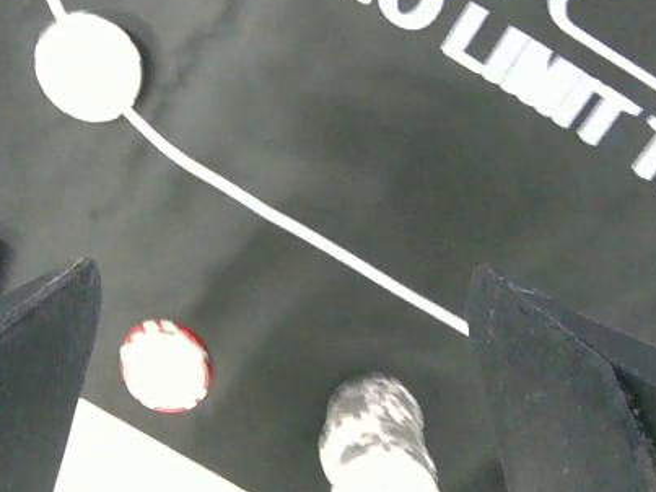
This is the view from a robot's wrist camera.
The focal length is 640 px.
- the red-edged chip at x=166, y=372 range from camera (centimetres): 29.1
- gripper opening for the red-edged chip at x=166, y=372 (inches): 1.6
